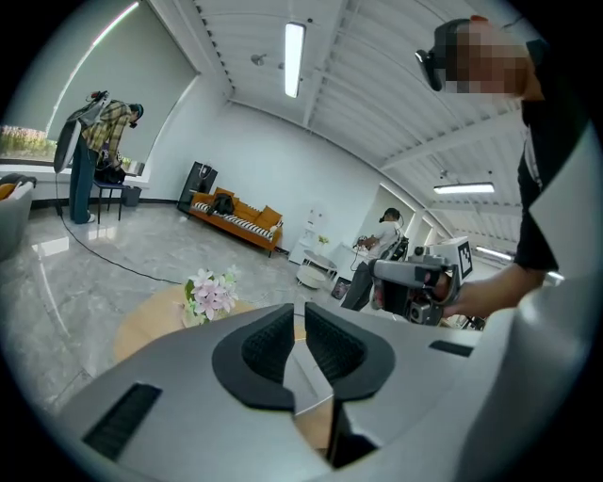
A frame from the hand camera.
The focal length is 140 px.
- est. distance the spot at pixel x=429, y=195 to the orange sofa at pixel x=236, y=217: 447 centimetres
- camera range to the spot at pixel x=356, y=165: 289 centimetres
- camera depth of the orange sofa at pixel x=236, y=217: 236 centimetres
- the spot at pixel x=220, y=150 distance from viewpoint: 253 centimetres
- range to the spot at pixel x=203, y=195: 228 centimetres
- estimated depth of the spot at pixel x=243, y=292: 131 centimetres
- the spot at pixel x=348, y=203 distance from viewpoint: 304 centimetres
